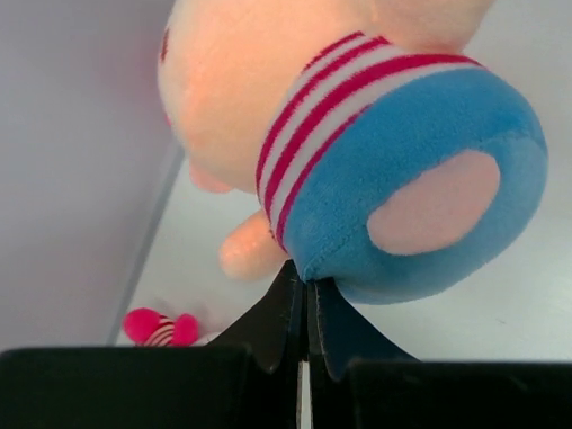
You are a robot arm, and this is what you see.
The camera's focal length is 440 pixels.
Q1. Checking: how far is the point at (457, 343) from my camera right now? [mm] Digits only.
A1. 399

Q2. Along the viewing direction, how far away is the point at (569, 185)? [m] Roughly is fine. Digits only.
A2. 0.37

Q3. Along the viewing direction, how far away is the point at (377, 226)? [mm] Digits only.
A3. 113

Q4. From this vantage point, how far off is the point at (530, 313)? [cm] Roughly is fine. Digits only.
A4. 37

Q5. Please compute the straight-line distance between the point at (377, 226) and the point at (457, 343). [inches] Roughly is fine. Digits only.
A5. 13

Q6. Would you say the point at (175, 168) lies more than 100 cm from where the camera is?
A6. No.

